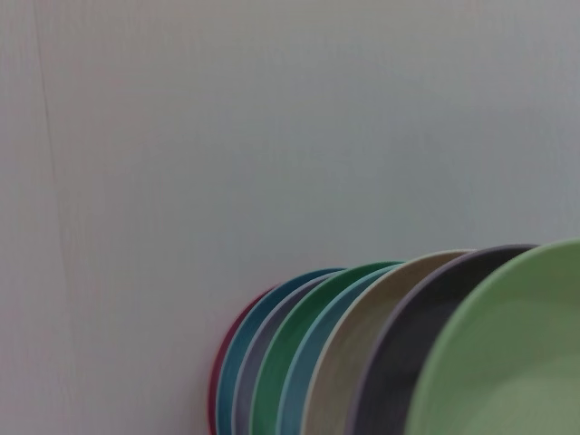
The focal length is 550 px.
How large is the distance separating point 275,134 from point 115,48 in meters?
0.141

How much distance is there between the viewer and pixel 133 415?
41.0 cm

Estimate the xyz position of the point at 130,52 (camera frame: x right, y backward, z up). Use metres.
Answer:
(-0.120, -0.435, 0.132)

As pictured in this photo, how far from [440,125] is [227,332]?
0.810 ft

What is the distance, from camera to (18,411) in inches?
15.59

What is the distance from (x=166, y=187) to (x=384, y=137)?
18.6 cm

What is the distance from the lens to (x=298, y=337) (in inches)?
11.46

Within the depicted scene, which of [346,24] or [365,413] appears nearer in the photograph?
[365,413]

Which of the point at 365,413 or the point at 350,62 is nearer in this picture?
the point at 365,413

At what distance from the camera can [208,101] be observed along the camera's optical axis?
1.468 ft

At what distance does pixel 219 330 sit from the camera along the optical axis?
429 mm

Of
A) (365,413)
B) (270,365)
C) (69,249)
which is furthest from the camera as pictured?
(69,249)

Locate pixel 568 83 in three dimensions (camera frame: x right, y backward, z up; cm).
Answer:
(24.6, -48.2, 11.8)

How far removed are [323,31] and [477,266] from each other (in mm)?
303

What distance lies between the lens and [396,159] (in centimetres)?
46.6

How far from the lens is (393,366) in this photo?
21.8cm

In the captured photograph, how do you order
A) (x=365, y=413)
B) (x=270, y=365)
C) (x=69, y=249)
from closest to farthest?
1. (x=365, y=413)
2. (x=270, y=365)
3. (x=69, y=249)

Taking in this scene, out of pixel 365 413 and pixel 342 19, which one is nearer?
pixel 365 413

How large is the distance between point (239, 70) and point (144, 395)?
265 millimetres

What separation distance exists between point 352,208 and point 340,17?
6.38 inches

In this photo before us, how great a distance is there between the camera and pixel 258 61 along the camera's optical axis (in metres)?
0.456

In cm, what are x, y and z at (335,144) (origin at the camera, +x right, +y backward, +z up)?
(4.3, -46.3, 6.3)

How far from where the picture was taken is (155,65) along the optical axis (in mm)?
439
